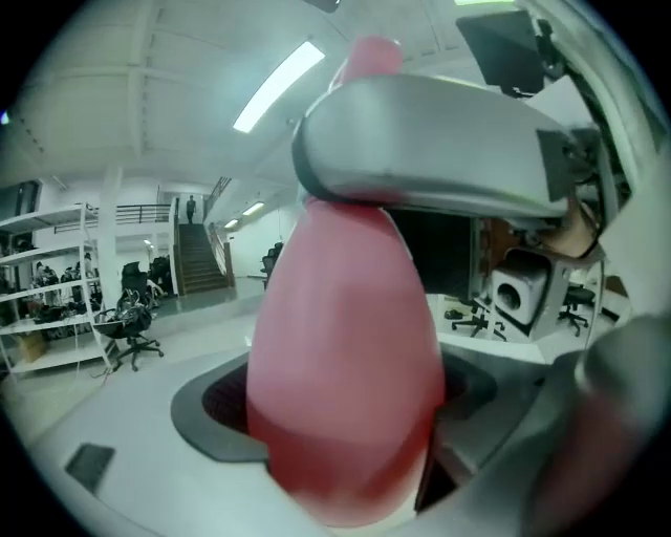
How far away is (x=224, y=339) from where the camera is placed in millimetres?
1310

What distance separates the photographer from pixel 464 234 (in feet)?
0.24

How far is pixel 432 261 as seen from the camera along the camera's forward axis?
91mm

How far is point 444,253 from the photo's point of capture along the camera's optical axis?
0.282 feet

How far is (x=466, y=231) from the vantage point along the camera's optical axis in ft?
0.24

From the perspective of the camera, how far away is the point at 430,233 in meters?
0.09

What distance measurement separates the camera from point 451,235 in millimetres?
81

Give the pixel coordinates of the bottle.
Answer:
[346, 357]

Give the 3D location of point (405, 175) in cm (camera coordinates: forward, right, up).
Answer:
(4.0, 1.9, 2.6)

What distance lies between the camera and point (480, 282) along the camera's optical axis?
7.4 cm

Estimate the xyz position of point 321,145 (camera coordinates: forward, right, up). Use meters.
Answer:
(0.044, -0.005, 0.039)
